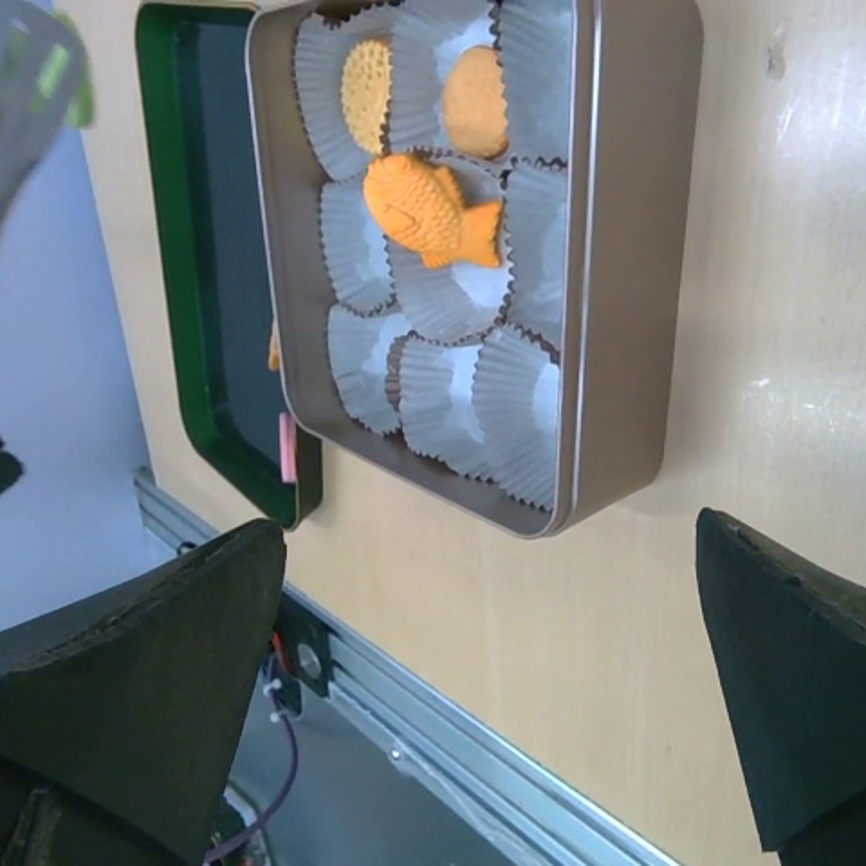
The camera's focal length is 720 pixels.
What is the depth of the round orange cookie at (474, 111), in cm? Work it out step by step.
Physical size ≈ 3.9 cm
Endpoints: (469, 50), (478, 156)
Apparent size = sqrt((478 - 469)^2 + (156 - 50)^2) = 106 px
Distance from the camera = focal length * physical size / apparent size = 720 * 3.9 / 106 = 26.5 cm
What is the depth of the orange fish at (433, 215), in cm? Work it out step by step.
Physical size ≈ 6.0 cm
Endpoints: (368, 173), (498, 257)
Apparent size = sqrt((498 - 368)^2 + (257 - 173)^2) = 155 px
Distance from the camera = focal length * physical size / apparent size = 720 * 6.0 / 155 = 27.9 cm
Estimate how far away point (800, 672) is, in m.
0.10
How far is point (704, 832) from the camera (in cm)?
31.1
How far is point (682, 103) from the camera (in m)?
0.22
